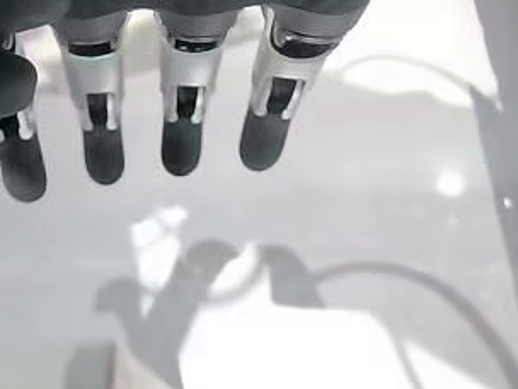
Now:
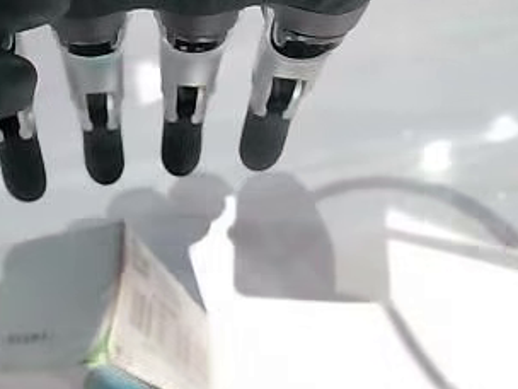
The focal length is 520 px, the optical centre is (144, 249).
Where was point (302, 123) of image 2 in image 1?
[310, 209]
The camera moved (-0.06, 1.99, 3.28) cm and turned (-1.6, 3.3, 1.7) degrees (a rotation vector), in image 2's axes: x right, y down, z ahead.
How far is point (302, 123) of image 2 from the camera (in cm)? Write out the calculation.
In image 1: (310, 209)
Lens distortion: small
With the camera's turn undone = (310, 209) rotated by (1.6, -3.3, -1.7) degrees = (277, 191)
Parallax in y = 191 - 123 = 68 px
Pixels from centre = 191 - 249 = -58 px
Depth = (focal length * move down - pixels from centre * move ahead) / parallax = (520 * 1.99 - (-58) * 3.28) / 68 = (1034.8 - (-190.24)) / 68 = 1225.04 / 68 = 18.0 cm
